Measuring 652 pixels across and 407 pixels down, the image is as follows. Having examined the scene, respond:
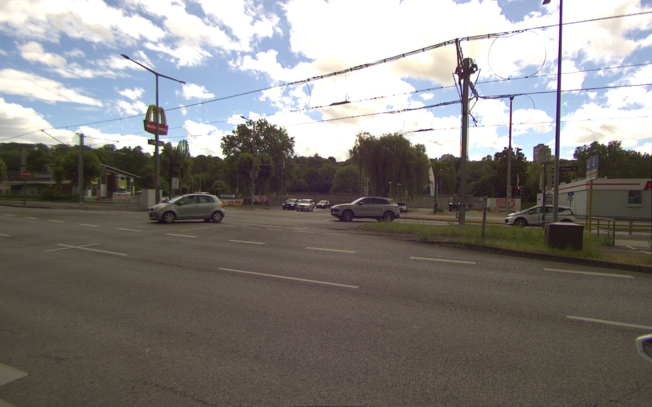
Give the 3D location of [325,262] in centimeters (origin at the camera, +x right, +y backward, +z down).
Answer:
(-7, -747, 122)

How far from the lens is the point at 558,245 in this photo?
28.7 feet

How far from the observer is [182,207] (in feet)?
56.4

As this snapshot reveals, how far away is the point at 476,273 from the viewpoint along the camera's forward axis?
679cm

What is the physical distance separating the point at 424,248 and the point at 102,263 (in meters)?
7.96

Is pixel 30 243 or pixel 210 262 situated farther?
pixel 30 243

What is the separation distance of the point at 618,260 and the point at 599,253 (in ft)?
2.90

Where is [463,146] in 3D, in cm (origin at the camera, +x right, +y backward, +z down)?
(650, -1607, -276)

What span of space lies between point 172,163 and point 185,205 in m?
38.1

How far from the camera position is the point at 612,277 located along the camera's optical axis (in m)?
6.51

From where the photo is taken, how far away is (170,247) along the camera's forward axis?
361 inches

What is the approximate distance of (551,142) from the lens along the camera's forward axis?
14248mm

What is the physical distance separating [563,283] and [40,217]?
2215 cm

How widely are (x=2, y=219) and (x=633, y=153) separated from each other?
9615 cm

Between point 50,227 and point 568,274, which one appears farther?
point 50,227

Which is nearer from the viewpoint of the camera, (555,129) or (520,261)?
(520,261)

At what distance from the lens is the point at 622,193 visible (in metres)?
37.4

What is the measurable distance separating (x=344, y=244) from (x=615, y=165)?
281 feet

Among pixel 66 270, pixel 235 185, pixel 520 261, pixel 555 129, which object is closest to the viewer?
pixel 66 270

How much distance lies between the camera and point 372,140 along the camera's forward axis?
2374 inches

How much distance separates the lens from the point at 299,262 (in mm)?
7585

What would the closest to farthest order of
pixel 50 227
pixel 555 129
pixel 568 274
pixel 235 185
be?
pixel 568 274
pixel 50 227
pixel 555 129
pixel 235 185

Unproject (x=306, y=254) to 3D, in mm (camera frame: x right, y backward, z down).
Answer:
(-557, -8393, 1183)
